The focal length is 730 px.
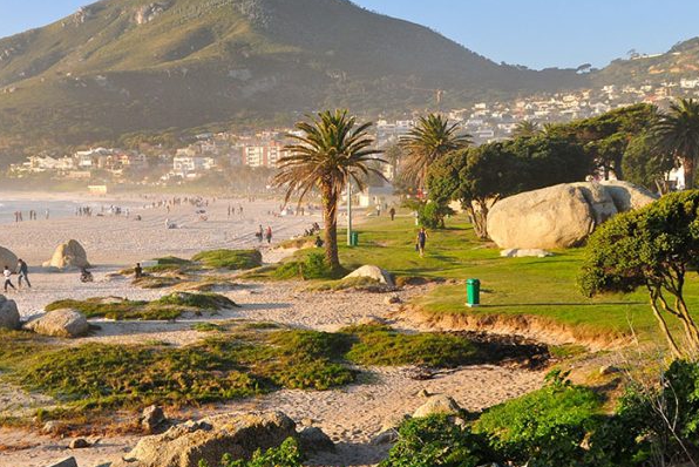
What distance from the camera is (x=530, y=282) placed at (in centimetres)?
3566

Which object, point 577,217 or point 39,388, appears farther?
point 577,217

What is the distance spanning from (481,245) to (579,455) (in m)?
40.1

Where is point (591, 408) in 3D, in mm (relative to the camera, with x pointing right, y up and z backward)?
(5033, -3708, -16102)

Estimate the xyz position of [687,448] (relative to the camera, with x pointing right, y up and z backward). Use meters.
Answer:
(5.44, -3.52, -12.64)

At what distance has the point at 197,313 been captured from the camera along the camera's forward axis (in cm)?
3532

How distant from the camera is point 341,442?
1805cm

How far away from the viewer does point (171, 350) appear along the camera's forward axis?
89.8 feet

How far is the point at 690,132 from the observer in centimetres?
6384

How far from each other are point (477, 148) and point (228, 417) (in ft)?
139

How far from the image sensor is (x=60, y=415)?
2032cm

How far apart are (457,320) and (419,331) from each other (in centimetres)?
167

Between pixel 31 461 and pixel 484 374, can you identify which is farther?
pixel 484 374

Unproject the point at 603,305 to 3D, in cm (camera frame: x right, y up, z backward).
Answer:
(944, -274, -2894)

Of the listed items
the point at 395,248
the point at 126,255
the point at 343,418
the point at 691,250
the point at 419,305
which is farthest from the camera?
the point at 126,255

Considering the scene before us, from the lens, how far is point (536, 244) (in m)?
46.6

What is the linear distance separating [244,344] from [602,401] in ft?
49.3

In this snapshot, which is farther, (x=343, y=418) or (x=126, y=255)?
(x=126, y=255)

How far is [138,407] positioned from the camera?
21.3 metres

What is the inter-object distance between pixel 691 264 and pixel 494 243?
1421 inches

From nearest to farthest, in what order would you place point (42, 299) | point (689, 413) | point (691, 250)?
point (689, 413)
point (691, 250)
point (42, 299)

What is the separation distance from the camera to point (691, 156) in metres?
65.7

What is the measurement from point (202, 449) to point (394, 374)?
9939mm
